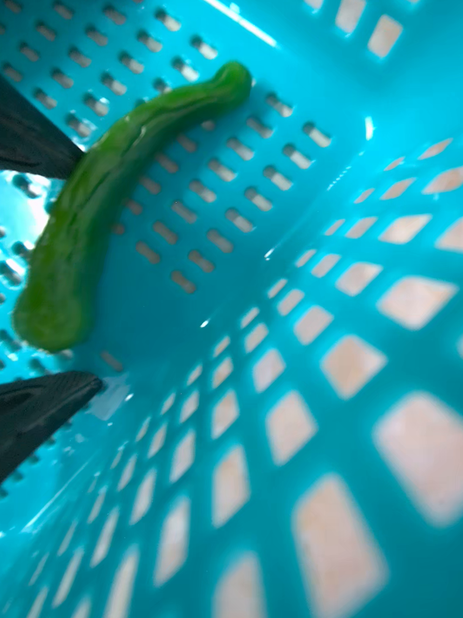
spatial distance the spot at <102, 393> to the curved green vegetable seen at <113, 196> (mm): 68
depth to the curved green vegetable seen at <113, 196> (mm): 91
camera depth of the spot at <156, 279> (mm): 100
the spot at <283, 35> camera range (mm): 81
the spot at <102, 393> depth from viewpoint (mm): 108
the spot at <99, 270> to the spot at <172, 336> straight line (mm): 33
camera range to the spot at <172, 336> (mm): 102
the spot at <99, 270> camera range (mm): 100
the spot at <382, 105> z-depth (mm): 77
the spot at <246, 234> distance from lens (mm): 93
